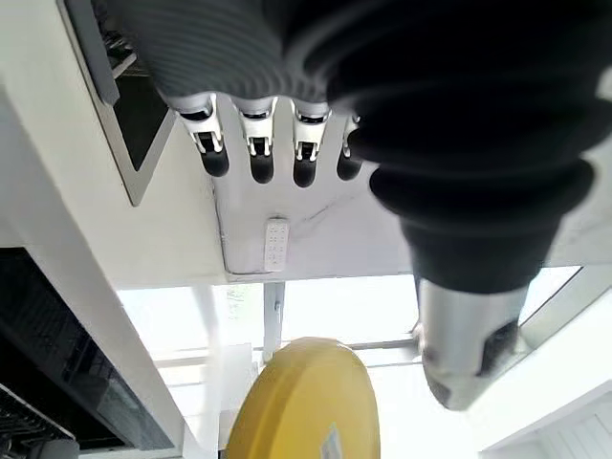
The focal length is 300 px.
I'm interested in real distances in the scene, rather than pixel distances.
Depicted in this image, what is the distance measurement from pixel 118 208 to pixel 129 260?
4.1 cm

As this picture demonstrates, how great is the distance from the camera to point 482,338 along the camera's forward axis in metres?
0.078

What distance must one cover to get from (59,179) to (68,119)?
3.6 cm

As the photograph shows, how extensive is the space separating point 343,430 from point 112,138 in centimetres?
28.4

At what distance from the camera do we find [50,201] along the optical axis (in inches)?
6.00

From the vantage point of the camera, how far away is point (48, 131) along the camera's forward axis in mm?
145

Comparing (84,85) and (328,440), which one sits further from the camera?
(328,440)

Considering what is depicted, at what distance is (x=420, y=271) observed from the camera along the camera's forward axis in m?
0.071

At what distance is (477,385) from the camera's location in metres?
0.130

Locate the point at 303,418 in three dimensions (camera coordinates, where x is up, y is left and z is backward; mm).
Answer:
(-111, 4, -194)

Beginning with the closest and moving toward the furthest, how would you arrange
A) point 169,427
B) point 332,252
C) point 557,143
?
point 557,143 → point 169,427 → point 332,252

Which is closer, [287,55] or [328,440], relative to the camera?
[287,55]

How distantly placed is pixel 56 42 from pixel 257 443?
236mm

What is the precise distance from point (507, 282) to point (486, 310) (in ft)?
0.034

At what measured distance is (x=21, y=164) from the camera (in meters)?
0.137

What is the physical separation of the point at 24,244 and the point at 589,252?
146.3cm

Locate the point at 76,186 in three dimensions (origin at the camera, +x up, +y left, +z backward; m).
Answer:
(0.033, 0.129, -0.167)

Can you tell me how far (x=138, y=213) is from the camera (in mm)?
252

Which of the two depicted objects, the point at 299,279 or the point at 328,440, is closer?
the point at 328,440

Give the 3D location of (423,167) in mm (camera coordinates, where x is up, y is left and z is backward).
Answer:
(14, -20, -52)

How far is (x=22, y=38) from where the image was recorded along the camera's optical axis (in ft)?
0.420

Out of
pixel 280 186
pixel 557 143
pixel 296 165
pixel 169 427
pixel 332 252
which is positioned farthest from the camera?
pixel 332 252

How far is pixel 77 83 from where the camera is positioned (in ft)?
0.566
